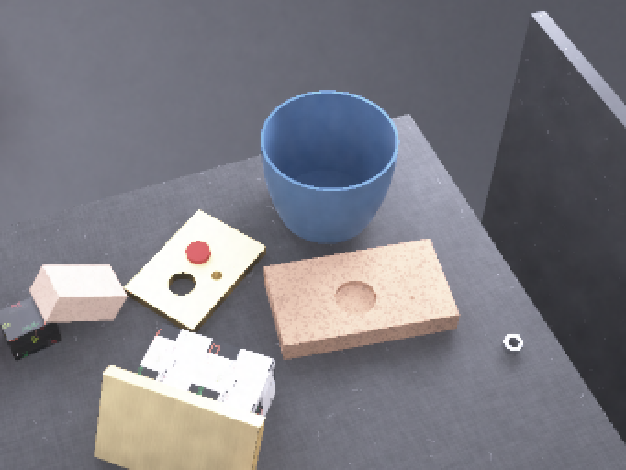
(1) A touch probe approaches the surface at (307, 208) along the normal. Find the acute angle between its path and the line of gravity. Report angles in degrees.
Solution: 84°.
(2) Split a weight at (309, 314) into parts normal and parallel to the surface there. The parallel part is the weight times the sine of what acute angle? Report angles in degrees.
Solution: 0°.
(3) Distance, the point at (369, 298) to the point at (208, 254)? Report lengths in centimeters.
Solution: 19 cm.
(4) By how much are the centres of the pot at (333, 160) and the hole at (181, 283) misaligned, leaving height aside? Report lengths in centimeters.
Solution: 21 cm.
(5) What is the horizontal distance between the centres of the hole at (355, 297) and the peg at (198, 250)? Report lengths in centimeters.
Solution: 19 cm.
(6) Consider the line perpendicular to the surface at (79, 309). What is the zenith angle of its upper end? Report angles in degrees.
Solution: 90°.
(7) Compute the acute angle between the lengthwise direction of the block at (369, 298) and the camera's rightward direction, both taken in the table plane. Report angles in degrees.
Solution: 13°.
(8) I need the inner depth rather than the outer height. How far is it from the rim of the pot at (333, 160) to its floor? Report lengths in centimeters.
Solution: 11 cm.
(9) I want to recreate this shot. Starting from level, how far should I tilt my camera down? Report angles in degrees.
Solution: 51°.
